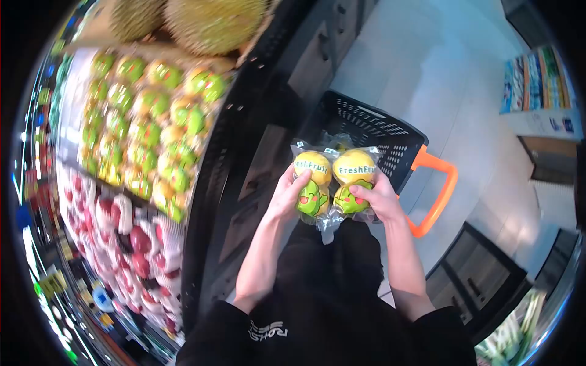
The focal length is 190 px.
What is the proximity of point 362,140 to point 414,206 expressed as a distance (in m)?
0.62

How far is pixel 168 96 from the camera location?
32.0 centimetres

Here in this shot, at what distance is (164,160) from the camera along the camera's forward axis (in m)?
0.36

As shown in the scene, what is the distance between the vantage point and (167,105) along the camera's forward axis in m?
0.32

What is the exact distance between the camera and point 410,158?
0.62 m

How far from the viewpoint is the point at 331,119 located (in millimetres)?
1103

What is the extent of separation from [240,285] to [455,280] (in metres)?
1.34

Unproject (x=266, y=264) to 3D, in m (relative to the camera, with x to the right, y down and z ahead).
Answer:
(-0.072, 0.160, 0.358)

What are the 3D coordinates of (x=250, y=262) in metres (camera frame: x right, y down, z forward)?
(-0.105, 0.157, 0.358)

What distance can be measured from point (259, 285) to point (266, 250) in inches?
3.09

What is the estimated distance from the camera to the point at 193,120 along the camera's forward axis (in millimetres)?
326

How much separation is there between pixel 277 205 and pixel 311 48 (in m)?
0.53

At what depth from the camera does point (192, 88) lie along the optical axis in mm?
312

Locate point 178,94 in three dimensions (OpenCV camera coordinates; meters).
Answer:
(-0.289, -0.215, 0.332)

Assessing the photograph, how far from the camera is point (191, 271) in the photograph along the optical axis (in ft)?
1.83

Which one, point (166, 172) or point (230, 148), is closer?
point (166, 172)

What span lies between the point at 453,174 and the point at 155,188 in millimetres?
787

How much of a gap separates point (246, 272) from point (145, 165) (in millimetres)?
374

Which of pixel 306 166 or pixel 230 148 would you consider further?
pixel 230 148

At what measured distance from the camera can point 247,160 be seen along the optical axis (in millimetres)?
570
